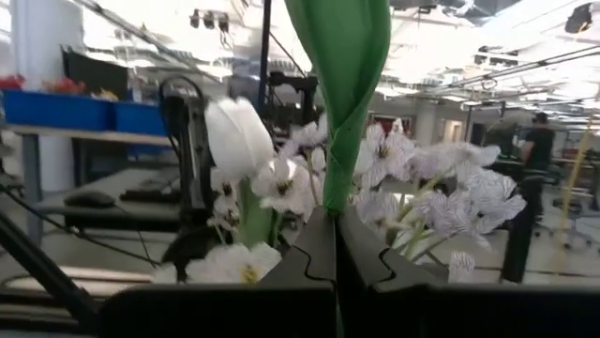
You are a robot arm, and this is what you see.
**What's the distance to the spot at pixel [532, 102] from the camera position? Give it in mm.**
4058 millimetres

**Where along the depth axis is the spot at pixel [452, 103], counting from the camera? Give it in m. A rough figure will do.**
4.36 metres

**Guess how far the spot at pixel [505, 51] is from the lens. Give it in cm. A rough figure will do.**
415 centimetres

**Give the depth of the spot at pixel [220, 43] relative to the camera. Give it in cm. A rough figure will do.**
401 centimetres

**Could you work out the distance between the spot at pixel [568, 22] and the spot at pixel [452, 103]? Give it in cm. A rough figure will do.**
163 centimetres

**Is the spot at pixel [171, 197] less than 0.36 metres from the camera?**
no

